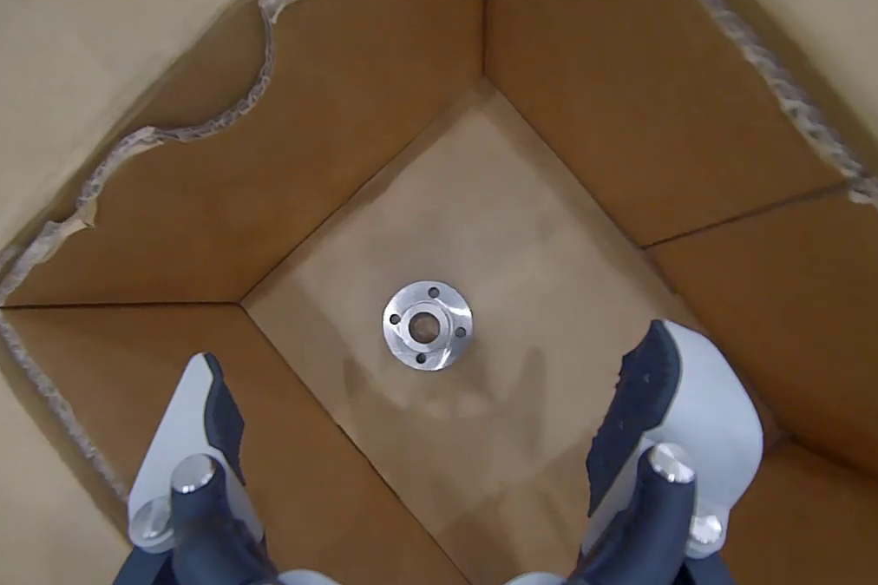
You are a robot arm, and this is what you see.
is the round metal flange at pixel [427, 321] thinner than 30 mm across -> No.
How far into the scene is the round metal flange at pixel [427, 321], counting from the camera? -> About 263 mm.
